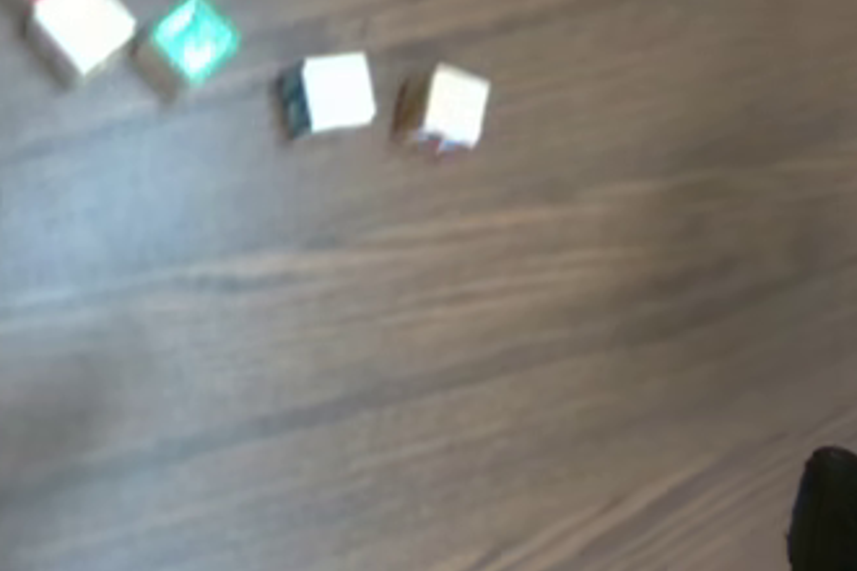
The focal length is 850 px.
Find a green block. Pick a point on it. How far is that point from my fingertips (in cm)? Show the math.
Where the fingertips would meet: pixel (328, 492), depth ~ 9.5 cm
Green block: pixel (193, 37), depth ~ 35.1 cm
Forward = object depth - fingertip depth = 35.1 - 9.5 = 25.6 cm
Right of the fingertips ~ -5.9 cm
Down from the fingertips ~ -9.9 cm
Straight-line distance = sqrt(forward**2 + right**2 + down**2) = sqrt(25.6**2 + (-5.9)**2 + (-9.9)**2) = 28.1 cm
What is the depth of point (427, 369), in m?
0.412
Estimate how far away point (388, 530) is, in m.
0.395
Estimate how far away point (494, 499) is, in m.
0.421
